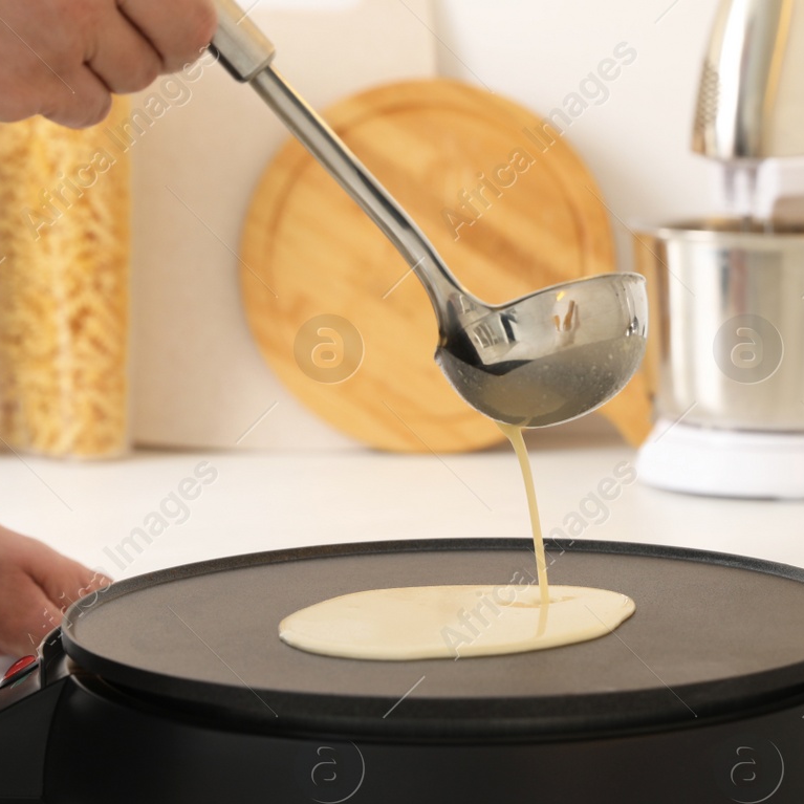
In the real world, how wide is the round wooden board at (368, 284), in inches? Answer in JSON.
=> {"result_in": 10}
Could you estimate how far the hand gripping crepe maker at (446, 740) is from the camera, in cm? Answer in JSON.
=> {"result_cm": 99}
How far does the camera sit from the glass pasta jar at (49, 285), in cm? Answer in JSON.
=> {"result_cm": 177}
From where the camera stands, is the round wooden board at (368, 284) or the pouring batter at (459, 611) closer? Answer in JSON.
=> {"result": "pouring batter"}
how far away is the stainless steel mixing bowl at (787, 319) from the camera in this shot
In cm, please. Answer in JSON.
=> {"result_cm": 161}
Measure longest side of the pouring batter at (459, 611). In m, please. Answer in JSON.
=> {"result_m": 0.15}
